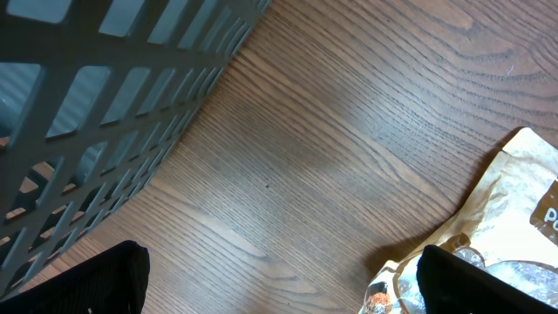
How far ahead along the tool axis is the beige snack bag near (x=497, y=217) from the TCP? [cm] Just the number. 11.5
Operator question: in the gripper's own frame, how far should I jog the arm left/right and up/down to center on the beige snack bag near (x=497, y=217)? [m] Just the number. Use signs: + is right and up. [0.179, -0.073]
